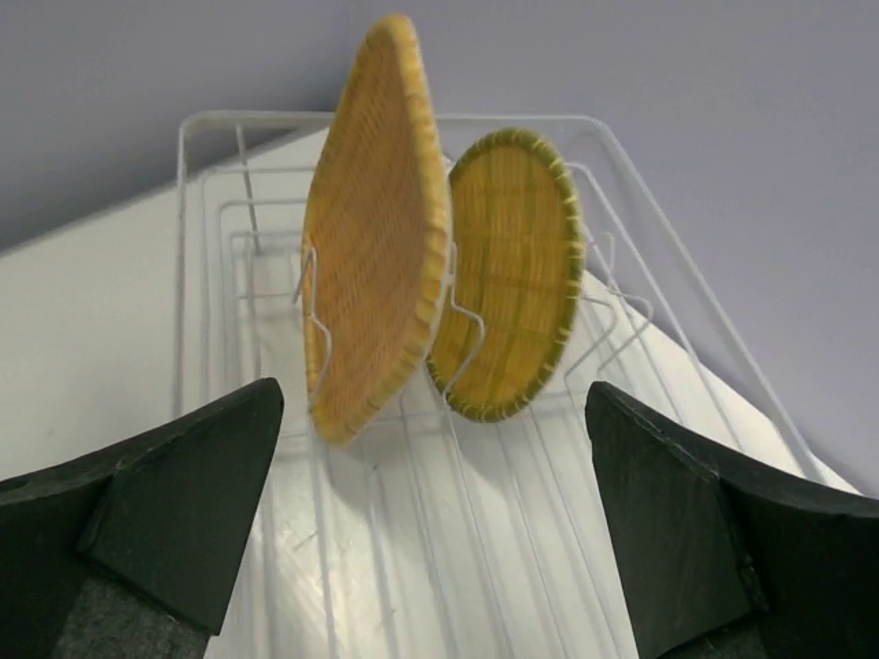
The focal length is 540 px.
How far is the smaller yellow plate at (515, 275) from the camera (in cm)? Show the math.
True size ≈ 16.9 cm
Edges: (492, 420), (529, 131)
Size in pixels = √((529 - 492)² + (420 - 131)²) = 291 px
Distance from the camera = focal length × true size / size in pixels = 540 × 16.9 / 291 = 31.4 cm
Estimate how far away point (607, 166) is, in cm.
43.4
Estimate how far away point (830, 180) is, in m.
0.329
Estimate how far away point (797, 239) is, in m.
0.360
